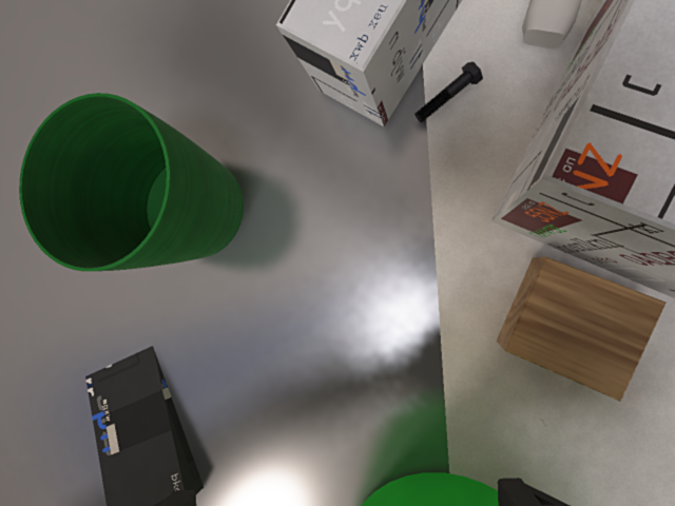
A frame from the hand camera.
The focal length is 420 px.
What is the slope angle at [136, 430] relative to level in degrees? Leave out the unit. 11
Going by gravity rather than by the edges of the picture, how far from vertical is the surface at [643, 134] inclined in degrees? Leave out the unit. 90
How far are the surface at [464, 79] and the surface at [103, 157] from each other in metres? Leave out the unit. 0.14
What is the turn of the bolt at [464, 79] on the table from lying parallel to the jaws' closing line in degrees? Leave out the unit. 35
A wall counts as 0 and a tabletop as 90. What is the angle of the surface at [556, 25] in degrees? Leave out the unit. 76
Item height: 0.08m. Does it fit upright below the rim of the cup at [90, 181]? nope
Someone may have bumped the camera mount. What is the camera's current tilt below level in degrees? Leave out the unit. 76
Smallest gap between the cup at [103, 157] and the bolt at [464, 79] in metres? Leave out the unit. 0.08
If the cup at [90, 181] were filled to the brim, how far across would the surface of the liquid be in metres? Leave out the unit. 0.05
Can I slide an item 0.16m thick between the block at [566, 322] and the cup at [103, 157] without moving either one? nope
